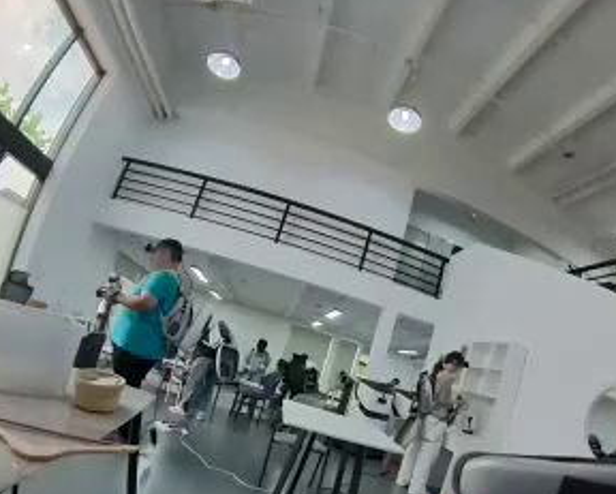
distance camera pixel (559, 375)
Answer in a sentence.
=> The camera's distance to pixel (559, 375) comes out to 2.51 meters.
am i right that pixel (368, 480) is further from camera than pixel (45, 345)
True or false?
=> True.
I'd like the distance from the camera to pixel (589, 210). Answer in a sentence.
=> Relative to the camera, pixel (589, 210) sits at a depth of 6.32 meters.
